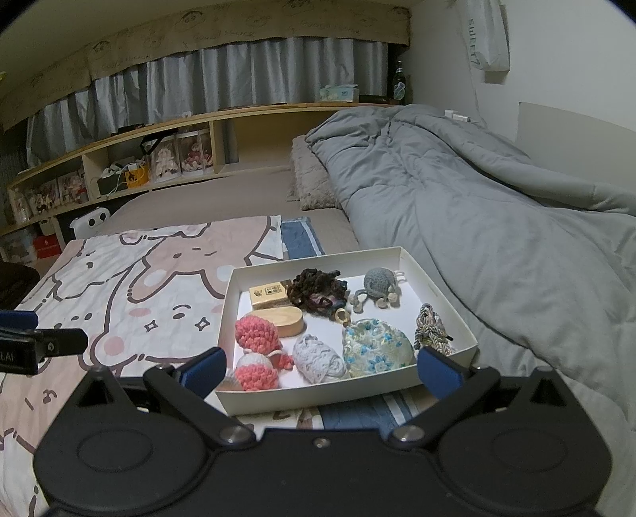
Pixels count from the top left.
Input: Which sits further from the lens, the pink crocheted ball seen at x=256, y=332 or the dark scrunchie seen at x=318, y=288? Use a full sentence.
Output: Between the pink crocheted ball seen at x=256, y=332 and the dark scrunchie seen at x=318, y=288, the one that lies farther from the camera is the dark scrunchie.
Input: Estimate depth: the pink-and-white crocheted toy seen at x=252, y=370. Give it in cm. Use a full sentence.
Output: In this image, the depth of the pink-and-white crocheted toy seen at x=252, y=370 is roughly 31.2 cm.
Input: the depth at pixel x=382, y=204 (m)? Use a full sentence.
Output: In this image, the depth of pixel x=382, y=204 is roughly 0.662 m.
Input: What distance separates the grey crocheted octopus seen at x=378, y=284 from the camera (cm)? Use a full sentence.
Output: Seen from the camera, the grey crocheted octopus seen at x=378, y=284 lies at a depth of 46.4 cm.
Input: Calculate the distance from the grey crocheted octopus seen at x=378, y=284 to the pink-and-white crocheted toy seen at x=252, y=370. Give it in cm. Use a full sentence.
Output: The distance separating the grey crocheted octopus seen at x=378, y=284 and the pink-and-white crocheted toy seen at x=252, y=370 is roughly 24.2 cm.
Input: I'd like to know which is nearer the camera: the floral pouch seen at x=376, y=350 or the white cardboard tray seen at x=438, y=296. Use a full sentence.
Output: In the comparison between the floral pouch seen at x=376, y=350 and the white cardboard tray seen at x=438, y=296, the closer to the camera is the floral pouch.
